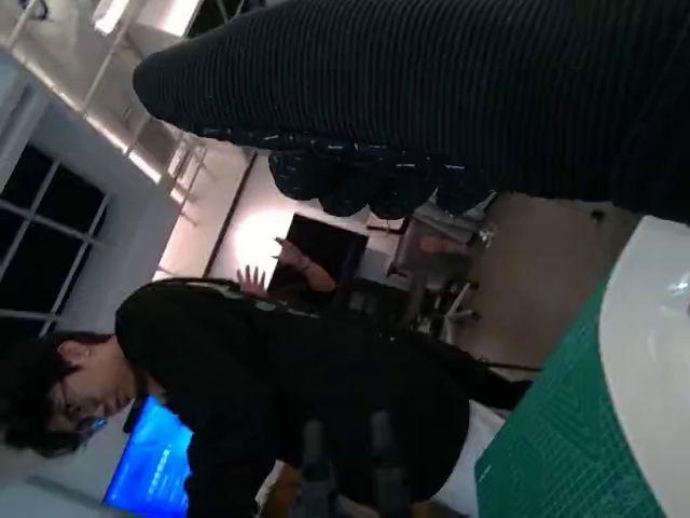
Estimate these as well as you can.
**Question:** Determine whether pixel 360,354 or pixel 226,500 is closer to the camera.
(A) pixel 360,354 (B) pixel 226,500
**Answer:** (B)

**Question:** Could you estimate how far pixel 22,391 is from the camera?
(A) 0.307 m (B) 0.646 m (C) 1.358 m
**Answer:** (B)

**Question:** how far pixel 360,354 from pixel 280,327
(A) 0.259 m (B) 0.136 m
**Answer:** (B)

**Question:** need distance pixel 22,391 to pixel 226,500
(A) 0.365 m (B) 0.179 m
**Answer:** (A)

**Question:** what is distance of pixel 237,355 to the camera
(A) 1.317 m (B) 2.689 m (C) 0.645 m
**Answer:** (C)

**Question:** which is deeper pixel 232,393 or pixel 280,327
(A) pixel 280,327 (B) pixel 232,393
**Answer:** (A)

